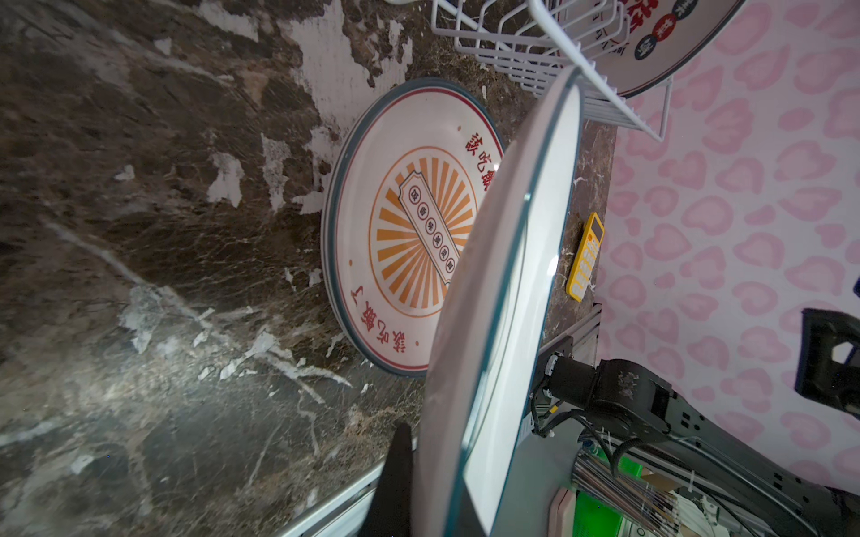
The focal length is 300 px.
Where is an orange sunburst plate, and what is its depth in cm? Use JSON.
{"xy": [400, 233], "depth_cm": 21.8}
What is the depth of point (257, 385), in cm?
17.2
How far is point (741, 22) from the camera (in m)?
0.529
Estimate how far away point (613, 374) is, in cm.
41.1
